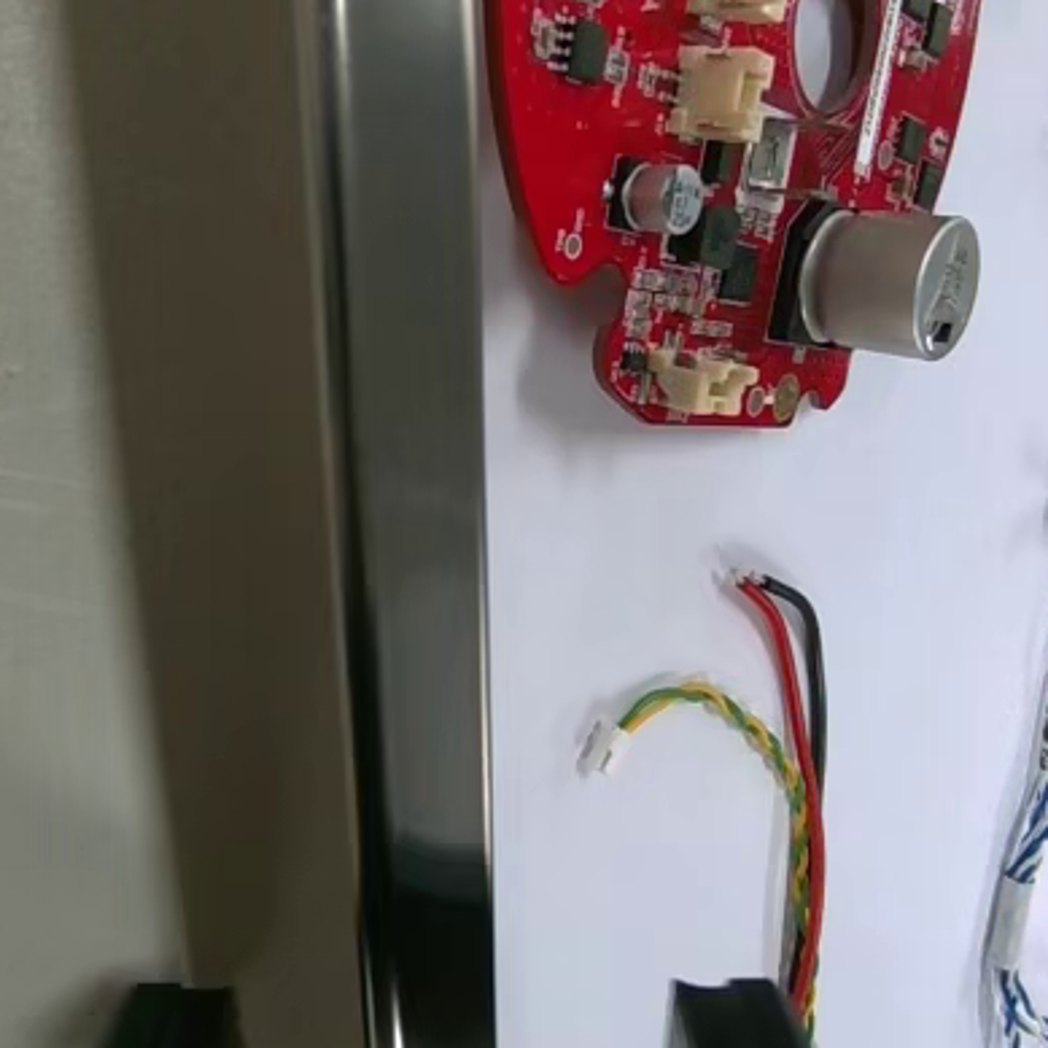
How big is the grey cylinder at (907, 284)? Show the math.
True size: about 1.9 cm
Endpoints: (804, 268), (972, 294)
Apparent size = sqrt((972 - 804)^2 + (294 - 268)^2) = 170 px
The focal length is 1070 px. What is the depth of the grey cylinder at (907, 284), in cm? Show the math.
Distance from the camera = focal length * true size / apparent size = 1070 * 1.9 / 170 = 12.0 cm
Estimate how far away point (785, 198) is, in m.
0.120
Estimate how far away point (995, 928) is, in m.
0.231
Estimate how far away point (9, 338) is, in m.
0.085
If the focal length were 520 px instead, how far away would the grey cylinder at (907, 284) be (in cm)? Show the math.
Distance from the camera = focal length * true size / apparent size = 520 * 1.9 / 170 = 5.8 cm
